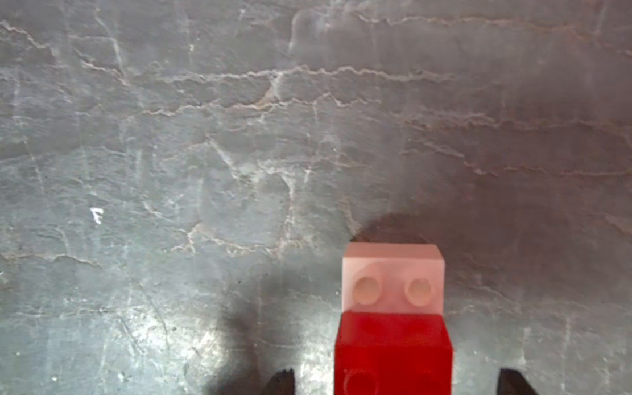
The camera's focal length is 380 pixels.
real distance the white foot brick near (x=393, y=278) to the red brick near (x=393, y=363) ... 2.4 centimeters
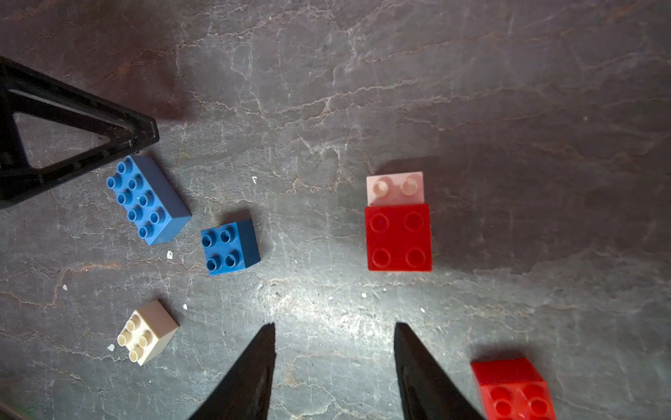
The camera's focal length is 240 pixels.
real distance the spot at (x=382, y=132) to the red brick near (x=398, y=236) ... 7.1 centimeters
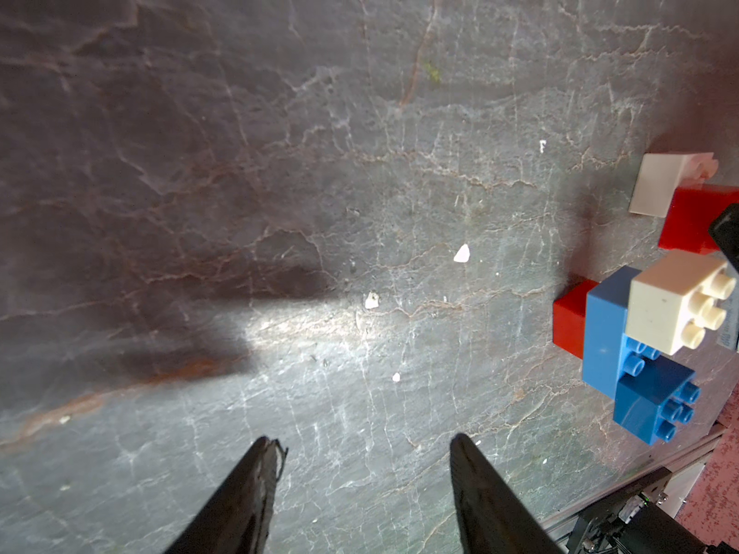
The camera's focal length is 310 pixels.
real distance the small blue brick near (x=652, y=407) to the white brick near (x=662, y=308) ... 5.8 centimeters
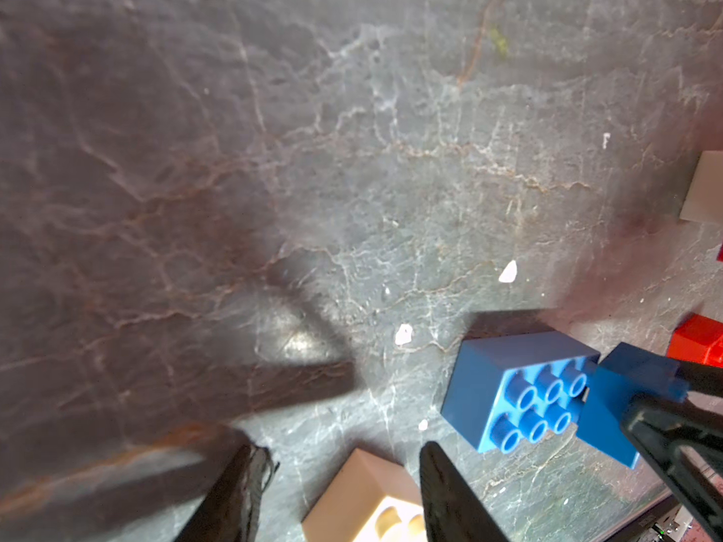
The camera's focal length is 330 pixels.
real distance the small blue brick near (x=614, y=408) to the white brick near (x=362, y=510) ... 10.0 centimeters
